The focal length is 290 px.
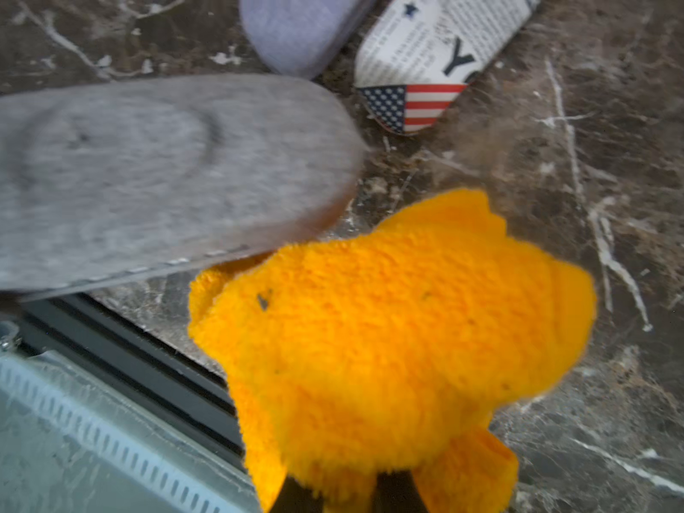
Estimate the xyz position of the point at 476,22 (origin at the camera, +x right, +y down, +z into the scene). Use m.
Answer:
(0.072, -0.117, 0.151)

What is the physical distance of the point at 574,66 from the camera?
6.79 inches

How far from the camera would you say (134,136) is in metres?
0.086

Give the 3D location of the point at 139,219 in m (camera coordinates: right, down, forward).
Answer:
(-0.057, -0.010, 0.082)

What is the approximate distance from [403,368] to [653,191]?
219 millimetres

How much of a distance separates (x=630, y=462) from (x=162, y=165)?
0.316 metres

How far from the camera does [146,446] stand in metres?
0.268

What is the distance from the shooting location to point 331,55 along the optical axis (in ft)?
0.618

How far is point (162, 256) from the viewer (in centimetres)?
8.6

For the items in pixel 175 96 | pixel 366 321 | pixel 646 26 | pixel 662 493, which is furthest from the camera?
pixel 662 493

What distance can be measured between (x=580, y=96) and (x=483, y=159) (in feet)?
0.211

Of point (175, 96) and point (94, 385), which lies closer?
point (175, 96)

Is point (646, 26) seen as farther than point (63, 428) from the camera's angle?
No

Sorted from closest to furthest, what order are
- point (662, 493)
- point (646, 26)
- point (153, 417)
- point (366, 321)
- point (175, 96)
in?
point (366, 321) < point (175, 96) < point (646, 26) < point (662, 493) < point (153, 417)

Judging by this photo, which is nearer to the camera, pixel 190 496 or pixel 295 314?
pixel 295 314

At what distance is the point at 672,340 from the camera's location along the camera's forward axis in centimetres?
18.0

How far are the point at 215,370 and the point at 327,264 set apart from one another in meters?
0.230

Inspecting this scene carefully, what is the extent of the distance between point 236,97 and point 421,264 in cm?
7.3

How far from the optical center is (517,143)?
0.602 ft

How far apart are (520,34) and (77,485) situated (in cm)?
51.7

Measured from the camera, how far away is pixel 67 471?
290mm

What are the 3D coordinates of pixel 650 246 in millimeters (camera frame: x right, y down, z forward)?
(194, -6, 176)

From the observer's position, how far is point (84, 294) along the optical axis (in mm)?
267
